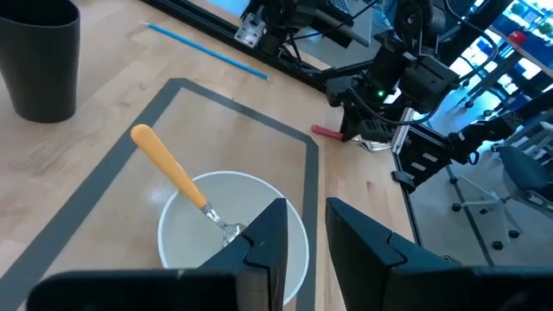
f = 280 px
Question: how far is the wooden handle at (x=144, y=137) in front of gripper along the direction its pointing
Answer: 134 millimetres

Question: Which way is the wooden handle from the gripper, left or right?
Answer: left

